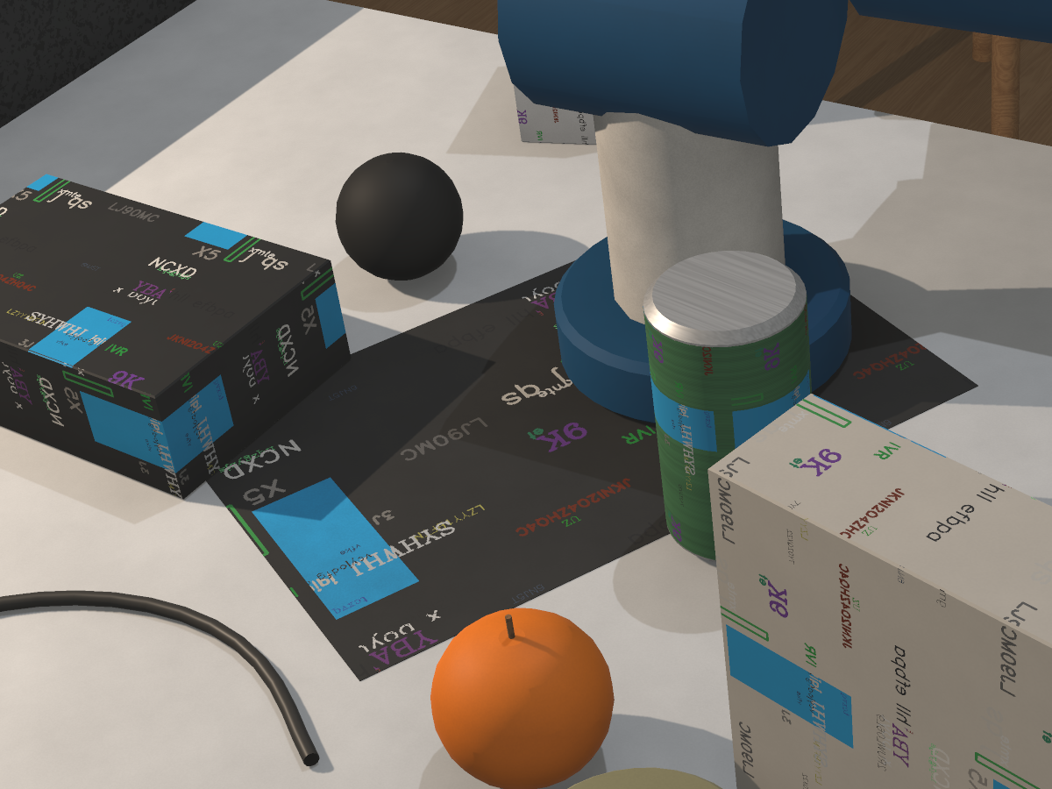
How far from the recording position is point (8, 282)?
1.04 m

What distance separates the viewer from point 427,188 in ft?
3.53

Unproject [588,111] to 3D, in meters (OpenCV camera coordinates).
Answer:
(0.028, -0.126, 0.942)

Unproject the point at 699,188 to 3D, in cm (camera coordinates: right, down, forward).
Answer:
(7.7, -9.1, 93.5)

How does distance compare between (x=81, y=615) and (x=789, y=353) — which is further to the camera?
(x=81, y=615)

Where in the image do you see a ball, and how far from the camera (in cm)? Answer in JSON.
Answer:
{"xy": [399, 216], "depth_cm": 106.9}

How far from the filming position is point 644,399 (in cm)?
97.6

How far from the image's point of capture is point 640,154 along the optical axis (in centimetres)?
93.2

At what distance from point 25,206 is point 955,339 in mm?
482

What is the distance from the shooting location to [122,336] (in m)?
0.99

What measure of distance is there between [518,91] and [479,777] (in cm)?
51.4

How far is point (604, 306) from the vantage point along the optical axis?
1009 mm

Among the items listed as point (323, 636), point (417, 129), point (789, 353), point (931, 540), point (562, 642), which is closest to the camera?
point (931, 540)

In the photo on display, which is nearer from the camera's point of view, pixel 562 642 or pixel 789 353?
pixel 562 642

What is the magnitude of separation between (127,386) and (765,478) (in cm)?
37.2

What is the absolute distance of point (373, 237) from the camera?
107.4cm

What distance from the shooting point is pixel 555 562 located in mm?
917

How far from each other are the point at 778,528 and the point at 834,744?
90 mm
